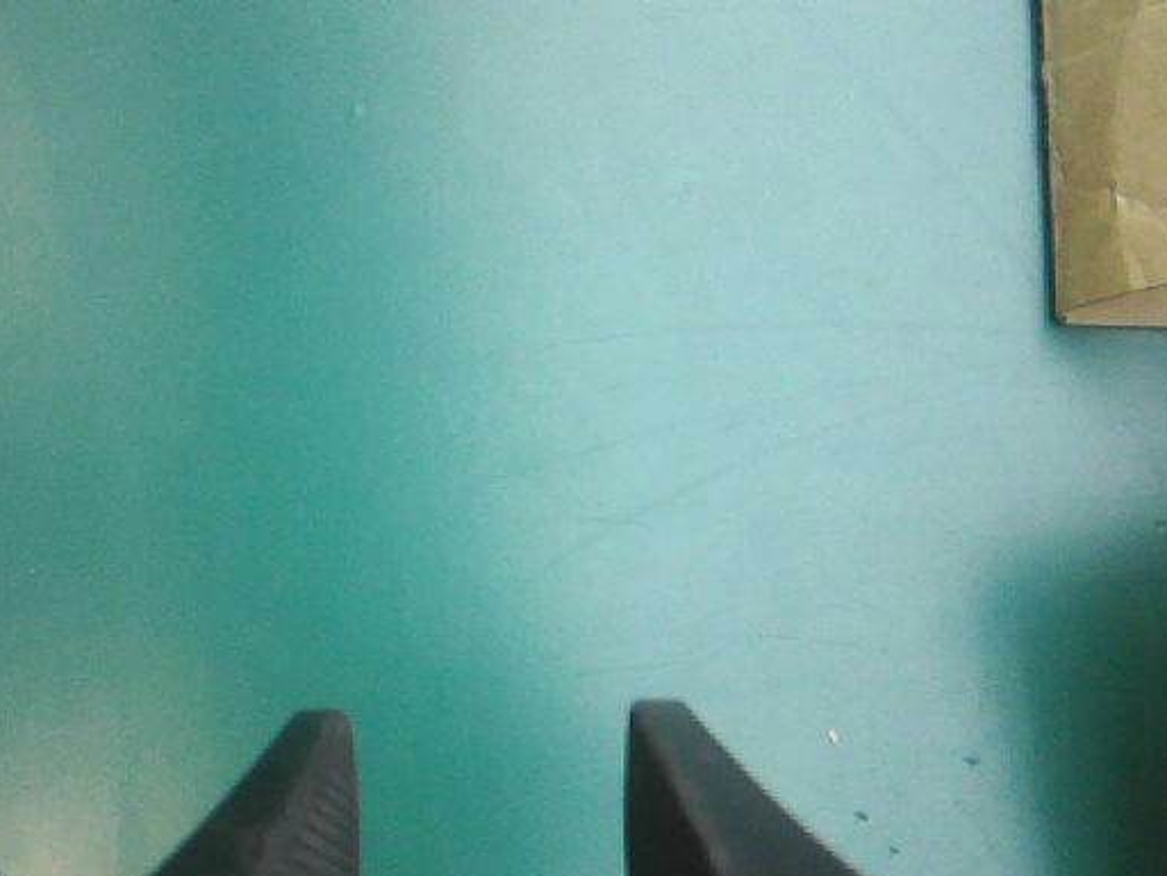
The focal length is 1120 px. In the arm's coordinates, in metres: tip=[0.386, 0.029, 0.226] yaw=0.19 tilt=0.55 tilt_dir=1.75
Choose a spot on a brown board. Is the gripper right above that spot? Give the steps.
Brown board: at (1131, 160)
Spot straight below the gripper: (485, 738)
Error right in the image ≈ 0.158 m
Error up in the image ≈ 0.133 m
Image right, in the arm's axes = (cos(yaw), sin(yaw)) = (cos(0.19), sin(0.19)) = (0.982, 0.189)
Image up, in the arm's axes = (-sin(yaw), cos(yaw)) = (-0.189, 0.982)
Move = error right × image right + error up × image up = 0.158 × (0.982, 0.189) + 0.133 × (-0.189, 0.982) = (0.130, 0.160) m
New position = tip + move = (0.386, 0.029) + (0.130, 0.160) = (0.516, 0.189) m
Length of the move = √(0.130² + 0.160²) = 0.206 m
Lined up (within 0.02 m)? 0.206 ≥ 0.02, so no
